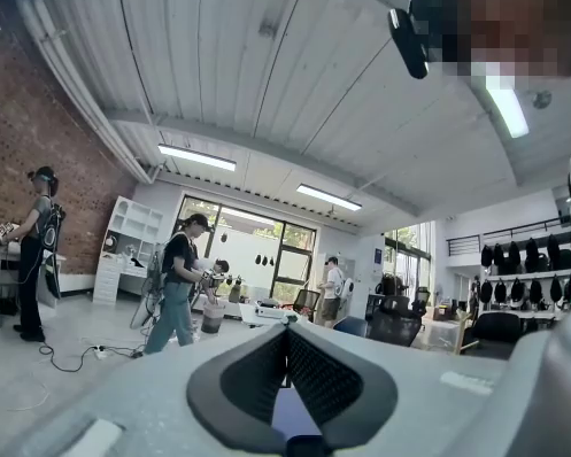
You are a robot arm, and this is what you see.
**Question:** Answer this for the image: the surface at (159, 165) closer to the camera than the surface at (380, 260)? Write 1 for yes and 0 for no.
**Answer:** 1

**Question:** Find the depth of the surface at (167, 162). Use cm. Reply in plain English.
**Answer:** Looking through the camera, the surface at (167, 162) is about 320 cm away.

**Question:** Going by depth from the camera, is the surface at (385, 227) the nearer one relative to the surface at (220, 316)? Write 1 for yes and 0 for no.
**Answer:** 0

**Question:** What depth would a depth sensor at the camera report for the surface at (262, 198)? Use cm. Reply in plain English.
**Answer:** The scene depth at the surface at (262, 198) is 416 cm.

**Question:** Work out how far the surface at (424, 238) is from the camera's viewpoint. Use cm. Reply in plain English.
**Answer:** Along the camera's viewing axis, the surface at (424, 238) is 511 cm out.

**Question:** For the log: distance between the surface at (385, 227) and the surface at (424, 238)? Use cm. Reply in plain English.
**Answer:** The Euclidean distance from the surface at (385, 227) to the surface at (424, 238) measures 276 cm.

